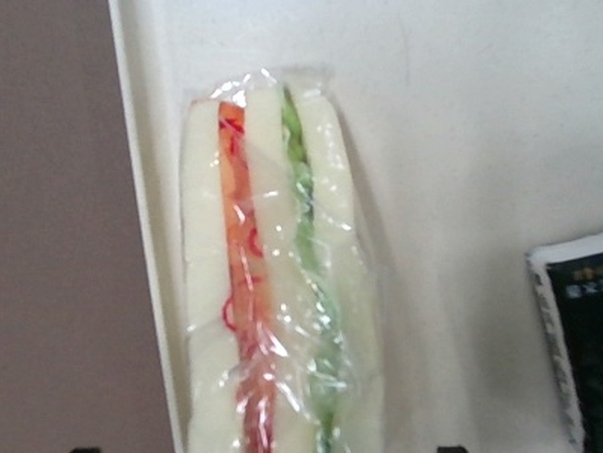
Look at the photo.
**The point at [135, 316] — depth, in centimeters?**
About 22.0cm.

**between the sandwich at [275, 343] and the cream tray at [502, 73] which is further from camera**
The cream tray.

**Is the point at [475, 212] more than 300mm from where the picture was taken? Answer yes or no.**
No.

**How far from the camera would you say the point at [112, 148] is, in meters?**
About 0.210m.

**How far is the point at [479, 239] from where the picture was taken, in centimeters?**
About 19.6cm.

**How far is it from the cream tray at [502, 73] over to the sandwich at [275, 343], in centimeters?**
About 11.5cm.

